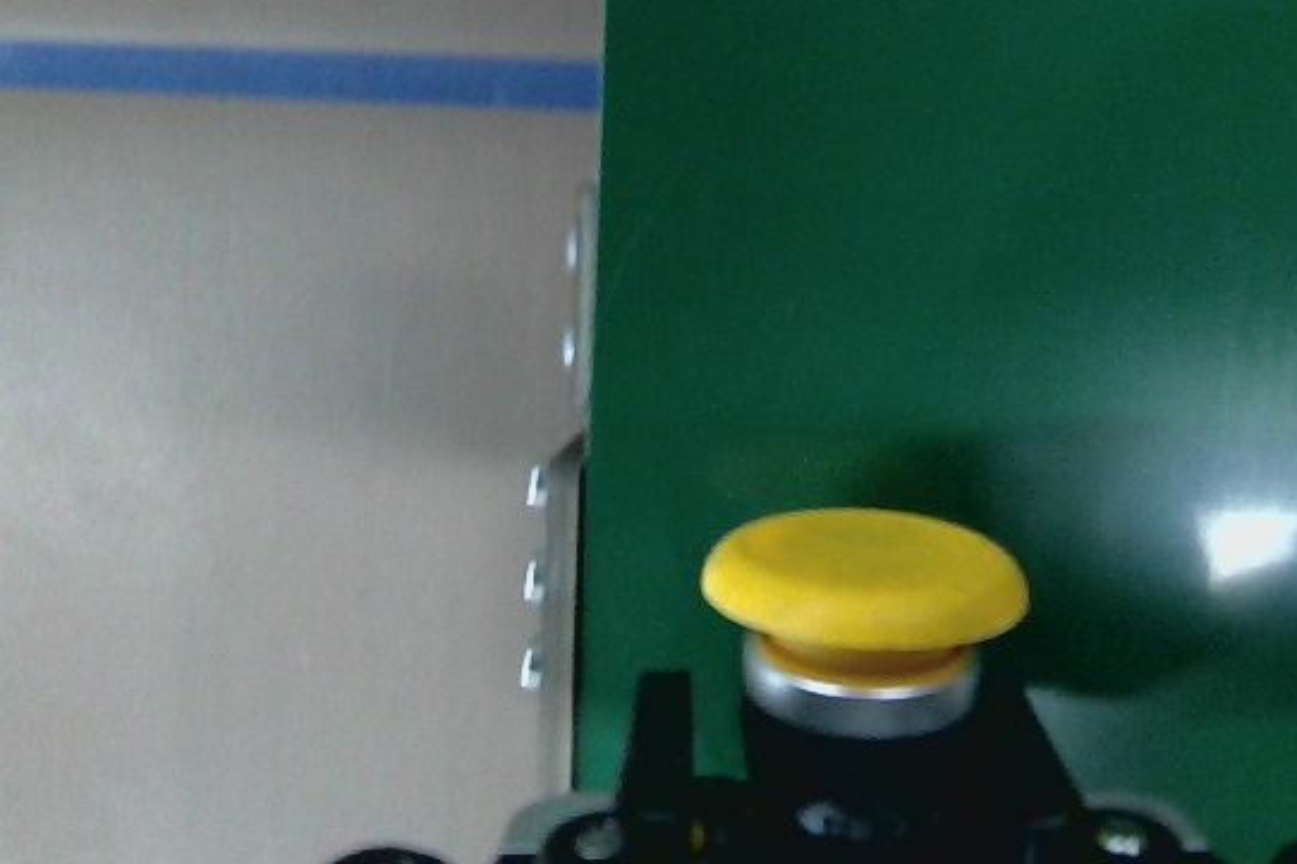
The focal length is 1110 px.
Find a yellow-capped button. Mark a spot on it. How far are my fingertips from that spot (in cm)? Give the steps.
Where the fingertips would meet: pixel (838, 729), depth: about 16.0 cm
Yellow-capped button: pixel (855, 589), depth: about 13.6 cm
Ahead = object depth - fingertip depth = 13.6 - 16.0 = -2.4 cm
Right of the fingertips: about 0.0 cm
Down from the fingertips: about -2.6 cm
Total distance = sqrt(ahead^2 + right^2 + down^2) = sqrt((-2.4)^2 + 0.0^2 + (-2.6)^2) = 3.5 cm
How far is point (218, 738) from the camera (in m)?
0.250
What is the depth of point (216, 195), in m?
0.235
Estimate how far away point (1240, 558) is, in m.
0.161
